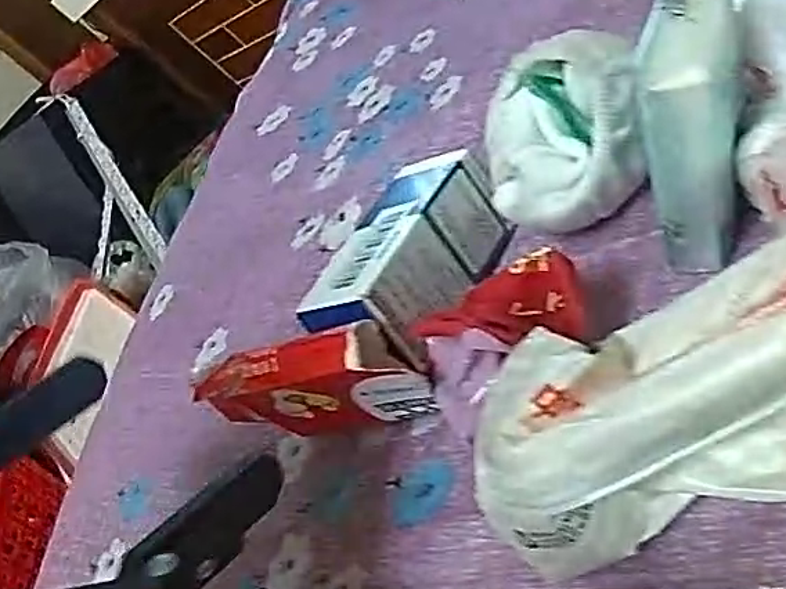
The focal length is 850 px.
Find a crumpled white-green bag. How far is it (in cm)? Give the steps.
Location: (558, 132)
Edge pixels: (551, 37), (569, 234)
Apparent span = √((569 − 551)² + (234 − 37)²) = 198 px
True span ≈ 6.3 cm
Depth = focal length × true span ÷ apparent span = 850 × 6.3 ÷ 198 = 27.0 cm
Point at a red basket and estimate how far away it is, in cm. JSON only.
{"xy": [7, 517], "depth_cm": 40.9}
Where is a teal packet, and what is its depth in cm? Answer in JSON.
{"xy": [685, 116], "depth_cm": 18.6}
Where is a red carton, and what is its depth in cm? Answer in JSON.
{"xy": [312, 386], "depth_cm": 25.0}
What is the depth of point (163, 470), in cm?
36.9
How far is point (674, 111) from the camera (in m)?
0.18
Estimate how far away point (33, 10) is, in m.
1.33
